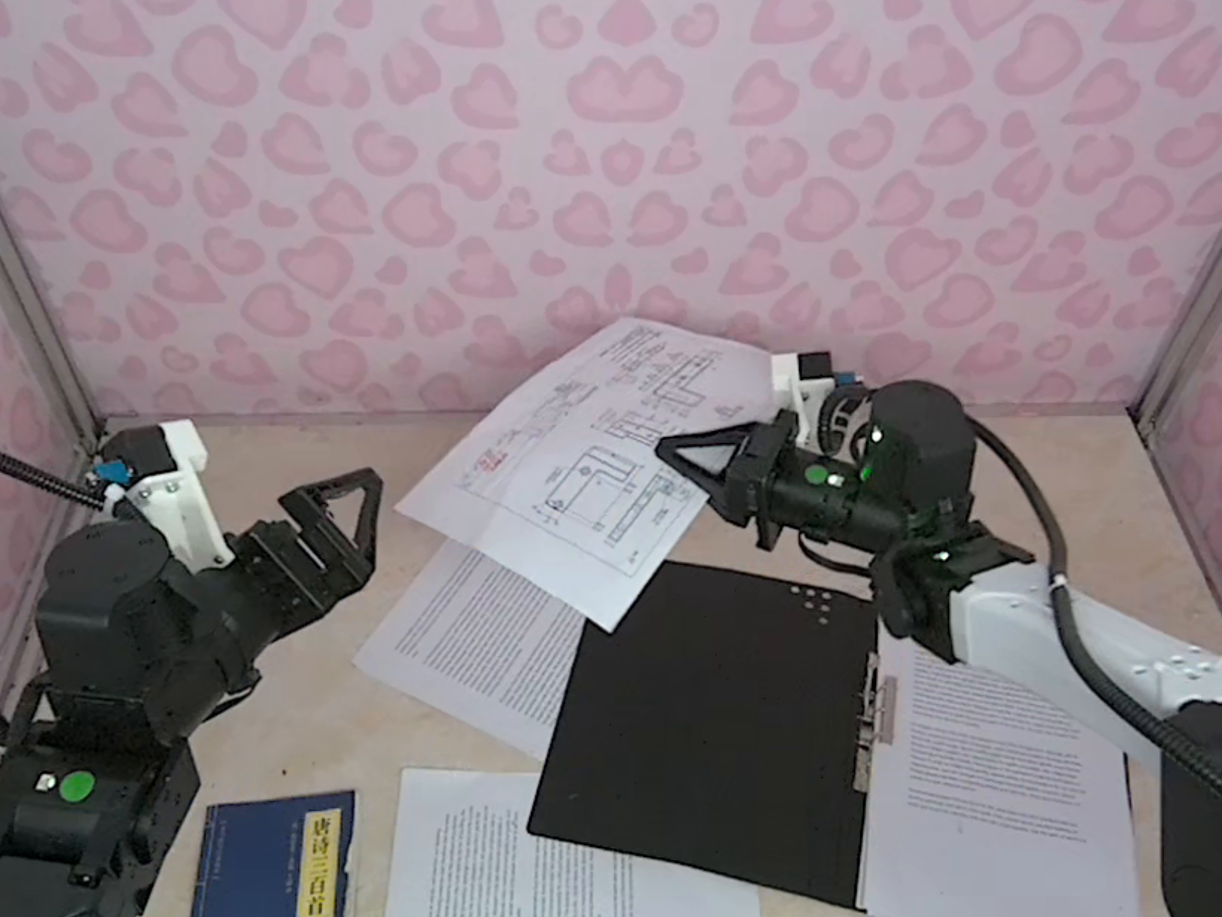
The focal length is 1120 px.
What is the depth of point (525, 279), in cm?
113.3
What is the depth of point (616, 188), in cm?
105.7
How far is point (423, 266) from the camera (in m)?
1.120
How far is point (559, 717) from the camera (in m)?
0.997
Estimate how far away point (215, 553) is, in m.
0.626
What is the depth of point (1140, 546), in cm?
112.3
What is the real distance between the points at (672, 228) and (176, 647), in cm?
70.6
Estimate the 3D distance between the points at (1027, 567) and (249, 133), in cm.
75.6
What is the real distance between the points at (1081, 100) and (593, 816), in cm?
75.9
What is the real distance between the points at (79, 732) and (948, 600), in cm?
49.3
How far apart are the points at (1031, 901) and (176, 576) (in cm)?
71.1
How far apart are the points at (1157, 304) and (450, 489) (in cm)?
78.8
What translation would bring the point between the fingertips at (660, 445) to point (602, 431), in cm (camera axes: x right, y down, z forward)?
-4.3, -1.2, 2.8
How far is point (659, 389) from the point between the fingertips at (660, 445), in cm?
7.6
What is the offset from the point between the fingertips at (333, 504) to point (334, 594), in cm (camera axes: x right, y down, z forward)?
1.8, 5.2, -8.2
